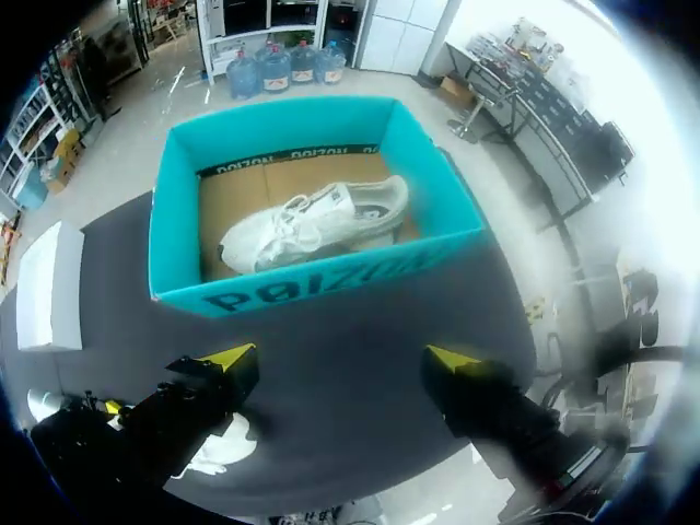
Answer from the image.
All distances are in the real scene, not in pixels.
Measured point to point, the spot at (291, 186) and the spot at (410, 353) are 366 millimetres apart.
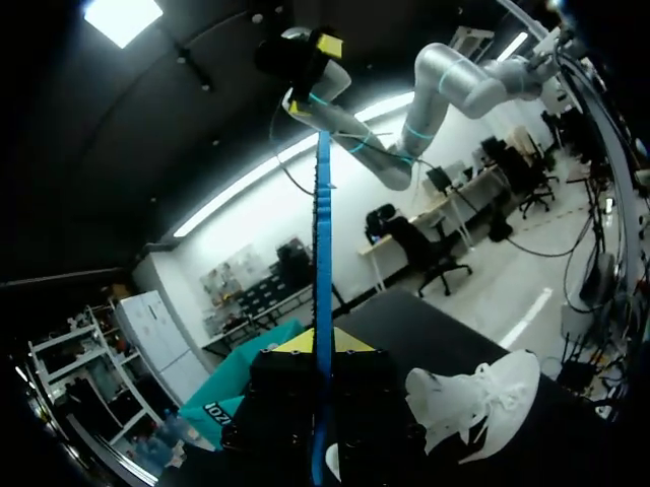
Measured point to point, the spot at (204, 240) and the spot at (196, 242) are 199 millimetres apart.
